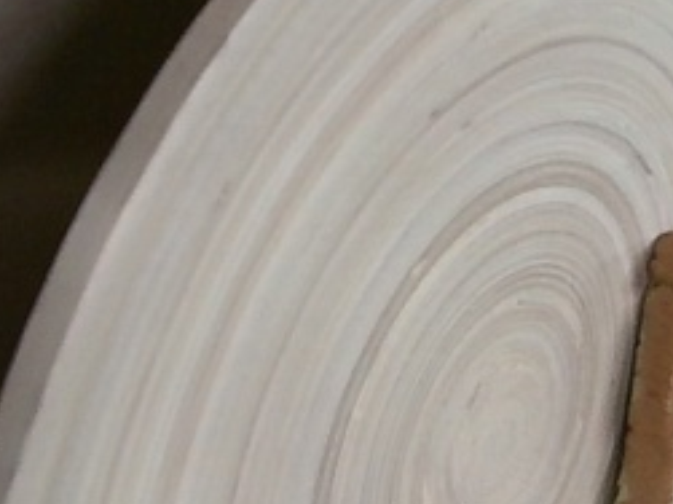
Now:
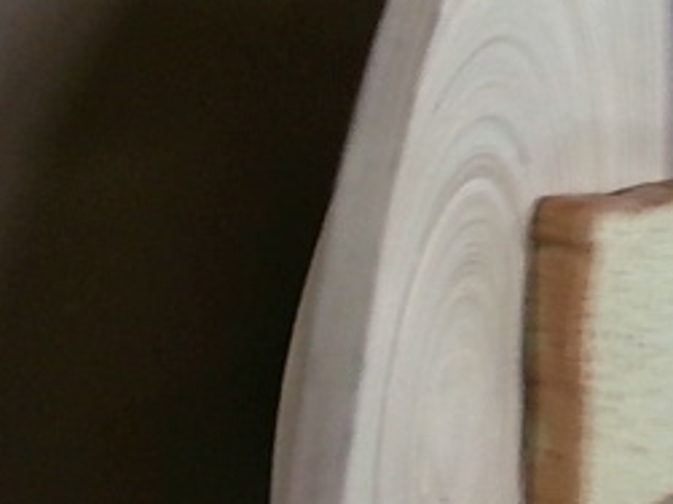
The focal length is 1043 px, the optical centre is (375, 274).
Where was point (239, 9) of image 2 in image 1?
out of view
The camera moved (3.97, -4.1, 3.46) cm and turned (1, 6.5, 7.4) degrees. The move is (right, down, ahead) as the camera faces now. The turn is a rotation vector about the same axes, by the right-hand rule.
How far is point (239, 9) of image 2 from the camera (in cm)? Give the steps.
Match in image 1: out of view, so can't triangulate
Depth ≈ 20.4 cm
